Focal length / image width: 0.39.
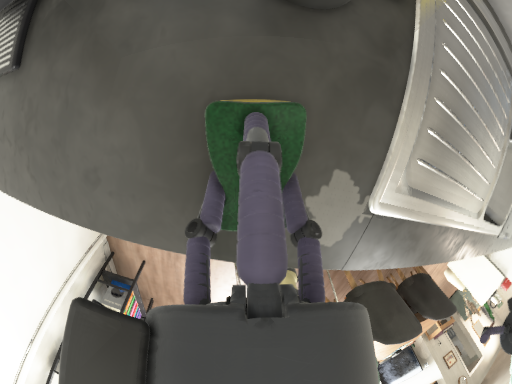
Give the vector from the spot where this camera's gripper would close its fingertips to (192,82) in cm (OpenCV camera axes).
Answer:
(-5.3, -8.0, 1.6)

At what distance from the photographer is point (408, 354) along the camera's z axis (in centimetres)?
200.1

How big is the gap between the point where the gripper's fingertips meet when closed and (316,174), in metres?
0.087

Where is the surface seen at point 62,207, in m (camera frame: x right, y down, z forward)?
(-0.270, 0.022, 0.183)

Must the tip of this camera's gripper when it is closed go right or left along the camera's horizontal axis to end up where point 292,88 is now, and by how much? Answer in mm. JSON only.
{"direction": "right", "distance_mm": 33}

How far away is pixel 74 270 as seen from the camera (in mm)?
793

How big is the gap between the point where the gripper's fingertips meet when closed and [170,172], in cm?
9.5

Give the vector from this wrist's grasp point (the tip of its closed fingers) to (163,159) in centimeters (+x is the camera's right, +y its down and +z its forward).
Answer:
(-8.7, -1.7, 4.3)

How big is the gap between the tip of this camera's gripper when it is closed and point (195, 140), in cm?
7.3

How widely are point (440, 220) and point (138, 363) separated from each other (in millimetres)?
413

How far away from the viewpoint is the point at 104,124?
0.151 m

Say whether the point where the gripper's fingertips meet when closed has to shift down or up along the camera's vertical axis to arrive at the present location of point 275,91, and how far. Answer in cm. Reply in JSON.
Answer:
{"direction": "up", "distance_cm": 7.2}

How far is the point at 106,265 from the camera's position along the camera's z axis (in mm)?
1158

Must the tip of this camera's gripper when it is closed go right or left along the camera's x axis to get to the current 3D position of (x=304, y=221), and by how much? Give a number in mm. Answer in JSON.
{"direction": "right", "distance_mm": 30}

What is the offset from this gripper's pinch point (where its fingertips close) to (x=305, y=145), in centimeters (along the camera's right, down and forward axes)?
(4.7, -2.9, 4.8)

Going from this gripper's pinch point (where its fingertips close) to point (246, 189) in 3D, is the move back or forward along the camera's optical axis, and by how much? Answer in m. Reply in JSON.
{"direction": "back", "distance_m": 0.071}

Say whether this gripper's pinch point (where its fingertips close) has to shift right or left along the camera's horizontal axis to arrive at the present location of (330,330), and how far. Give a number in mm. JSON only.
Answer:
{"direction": "right", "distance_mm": 17}

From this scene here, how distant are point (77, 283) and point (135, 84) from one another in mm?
1424

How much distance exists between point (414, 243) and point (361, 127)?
24.5 centimetres

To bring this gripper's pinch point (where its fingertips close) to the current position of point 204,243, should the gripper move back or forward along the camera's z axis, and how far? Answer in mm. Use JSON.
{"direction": "back", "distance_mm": 25}
